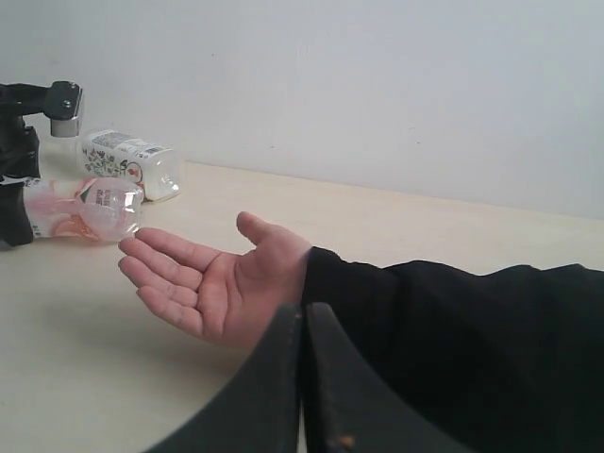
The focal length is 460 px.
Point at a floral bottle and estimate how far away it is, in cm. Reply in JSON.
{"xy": [133, 160], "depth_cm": 57.0}
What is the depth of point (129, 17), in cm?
63.8
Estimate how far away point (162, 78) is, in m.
0.675
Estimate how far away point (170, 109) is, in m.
0.697
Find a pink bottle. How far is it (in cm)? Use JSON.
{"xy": [86, 209], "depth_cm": 45.1}
